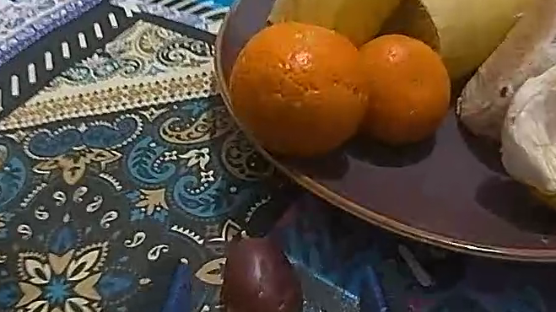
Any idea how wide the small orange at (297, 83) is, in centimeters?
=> 3.5 centimeters
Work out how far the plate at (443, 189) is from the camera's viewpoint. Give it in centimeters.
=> 14.6 centimeters
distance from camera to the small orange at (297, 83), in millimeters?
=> 127 millimeters
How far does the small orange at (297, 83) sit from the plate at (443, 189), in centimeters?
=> 5.5 centimeters
